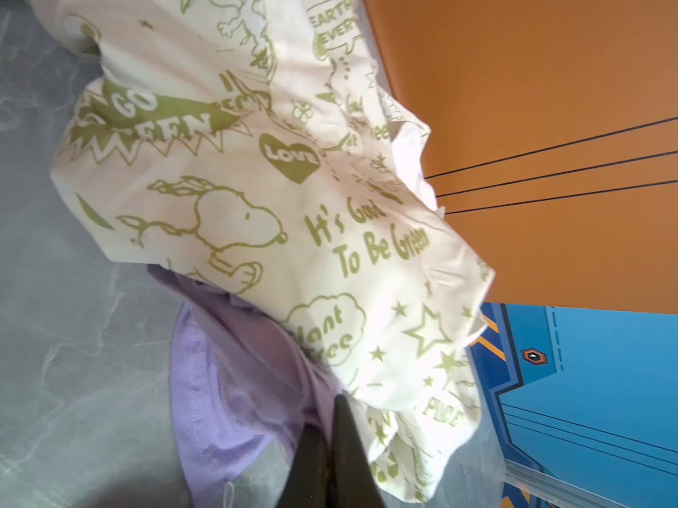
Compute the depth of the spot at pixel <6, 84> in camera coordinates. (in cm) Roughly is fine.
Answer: 15 cm
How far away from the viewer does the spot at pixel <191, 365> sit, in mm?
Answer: 212 mm
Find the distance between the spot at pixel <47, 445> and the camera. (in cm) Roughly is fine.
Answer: 16 cm
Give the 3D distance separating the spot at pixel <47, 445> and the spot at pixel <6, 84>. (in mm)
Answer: 187 mm
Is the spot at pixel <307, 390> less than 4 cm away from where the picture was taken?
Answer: no
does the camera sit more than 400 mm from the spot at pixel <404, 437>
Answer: no
